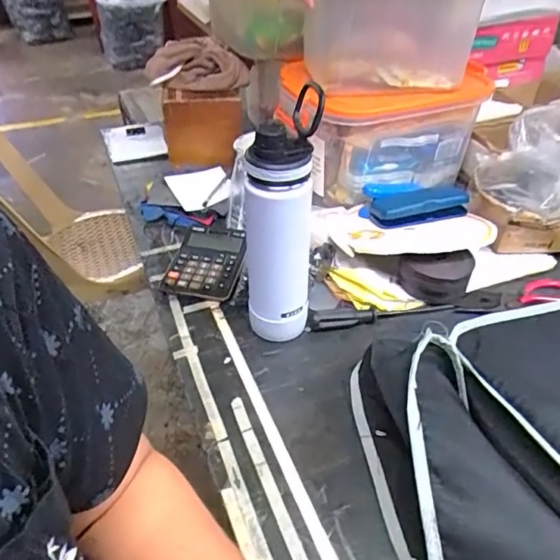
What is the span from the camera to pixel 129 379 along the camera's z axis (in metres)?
0.373

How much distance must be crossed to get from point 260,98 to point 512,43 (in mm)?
539

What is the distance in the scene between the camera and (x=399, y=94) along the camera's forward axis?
0.794 meters

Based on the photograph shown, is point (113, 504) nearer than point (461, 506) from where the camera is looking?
Yes

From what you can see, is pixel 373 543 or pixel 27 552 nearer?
pixel 27 552

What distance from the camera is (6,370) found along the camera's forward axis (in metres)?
0.244

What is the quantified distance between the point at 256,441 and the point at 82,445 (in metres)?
0.258

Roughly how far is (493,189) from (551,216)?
10.5 centimetres

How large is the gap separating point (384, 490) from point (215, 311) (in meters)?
0.321

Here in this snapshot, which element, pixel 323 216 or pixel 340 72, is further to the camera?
pixel 340 72

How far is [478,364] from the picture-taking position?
50.5cm

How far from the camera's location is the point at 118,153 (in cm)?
108.8

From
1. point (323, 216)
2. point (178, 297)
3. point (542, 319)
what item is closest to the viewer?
point (542, 319)

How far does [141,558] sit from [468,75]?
0.910 m

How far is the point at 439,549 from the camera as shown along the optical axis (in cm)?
39.5

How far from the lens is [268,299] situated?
0.616 meters

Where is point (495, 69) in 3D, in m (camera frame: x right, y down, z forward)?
(0.461, -0.451, 1.079)

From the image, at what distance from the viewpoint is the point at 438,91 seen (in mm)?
819

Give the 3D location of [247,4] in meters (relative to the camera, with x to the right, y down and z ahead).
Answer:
(-0.061, -0.511, 0.933)

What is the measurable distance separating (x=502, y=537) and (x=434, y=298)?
13.88 inches

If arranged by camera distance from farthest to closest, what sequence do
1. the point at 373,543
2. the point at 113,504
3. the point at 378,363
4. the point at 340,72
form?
1. the point at 340,72
2. the point at 378,363
3. the point at 373,543
4. the point at 113,504

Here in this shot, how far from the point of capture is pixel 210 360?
629 millimetres

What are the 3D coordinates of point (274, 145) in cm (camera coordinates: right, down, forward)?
(-0.6, -13.6, 51.0)
